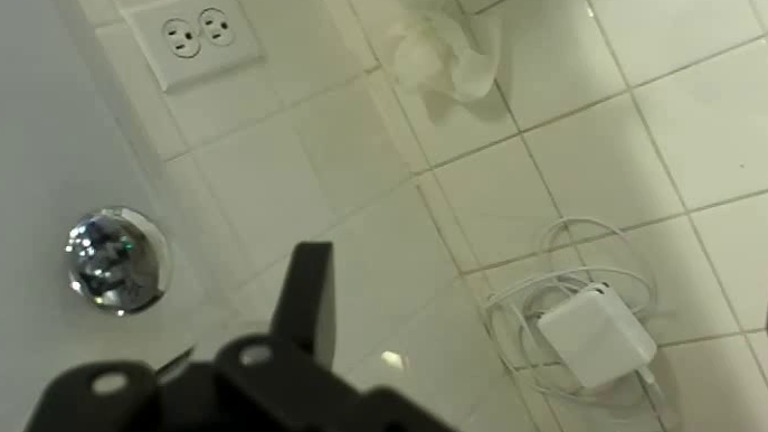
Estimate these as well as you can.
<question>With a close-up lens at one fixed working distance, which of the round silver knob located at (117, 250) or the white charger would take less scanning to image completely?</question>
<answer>the round silver knob</answer>
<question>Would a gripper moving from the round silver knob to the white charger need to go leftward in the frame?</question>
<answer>no</answer>
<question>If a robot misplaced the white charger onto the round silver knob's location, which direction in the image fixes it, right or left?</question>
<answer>right</answer>
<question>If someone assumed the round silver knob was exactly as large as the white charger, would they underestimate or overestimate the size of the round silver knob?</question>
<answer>overestimate</answer>
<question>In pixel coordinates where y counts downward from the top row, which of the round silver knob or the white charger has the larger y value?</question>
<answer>the white charger</answer>
